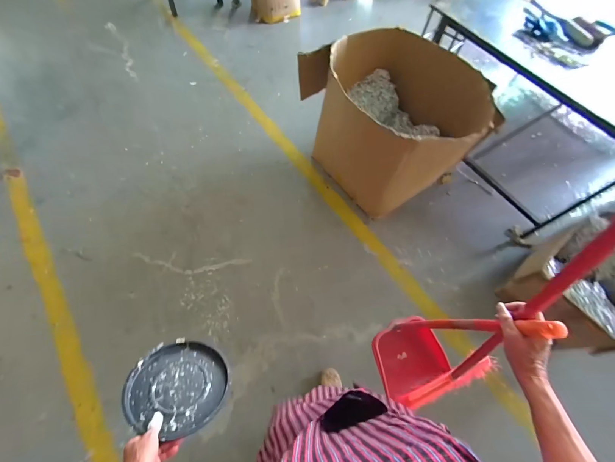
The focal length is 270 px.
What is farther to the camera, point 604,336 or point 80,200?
point 80,200

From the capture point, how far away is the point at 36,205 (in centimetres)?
149.6

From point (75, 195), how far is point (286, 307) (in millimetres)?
1384

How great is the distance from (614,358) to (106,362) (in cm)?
217.3

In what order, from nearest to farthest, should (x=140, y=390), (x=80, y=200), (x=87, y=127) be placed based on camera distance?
(x=140, y=390), (x=80, y=200), (x=87, y=127)

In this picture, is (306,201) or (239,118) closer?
(306,201)

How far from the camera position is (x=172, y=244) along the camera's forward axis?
1.490 metres

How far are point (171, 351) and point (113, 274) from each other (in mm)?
953

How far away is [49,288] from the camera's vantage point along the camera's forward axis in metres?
1.366

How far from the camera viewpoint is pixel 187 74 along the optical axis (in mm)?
2158

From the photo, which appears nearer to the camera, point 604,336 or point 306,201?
point 604,336

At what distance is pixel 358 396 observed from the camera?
1.514 feet

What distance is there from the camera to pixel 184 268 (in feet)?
4.720

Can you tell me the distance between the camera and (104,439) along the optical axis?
116.2 cm

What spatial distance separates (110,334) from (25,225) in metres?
0.848

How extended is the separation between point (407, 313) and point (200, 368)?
93.4 cm

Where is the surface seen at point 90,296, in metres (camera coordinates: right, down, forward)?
(-1.065, 0.320, 1.337)

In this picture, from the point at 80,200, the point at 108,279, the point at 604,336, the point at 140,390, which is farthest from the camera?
the point at 80,200

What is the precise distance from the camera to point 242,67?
223.0 centimetres

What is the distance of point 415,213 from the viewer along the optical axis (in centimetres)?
151.2

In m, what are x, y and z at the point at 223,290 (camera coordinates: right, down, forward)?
(-0.432, 0.306, 1.397)

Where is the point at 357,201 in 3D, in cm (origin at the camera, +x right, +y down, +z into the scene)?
(29.9, -17.5, 162.1)

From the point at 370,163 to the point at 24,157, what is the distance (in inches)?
79.70
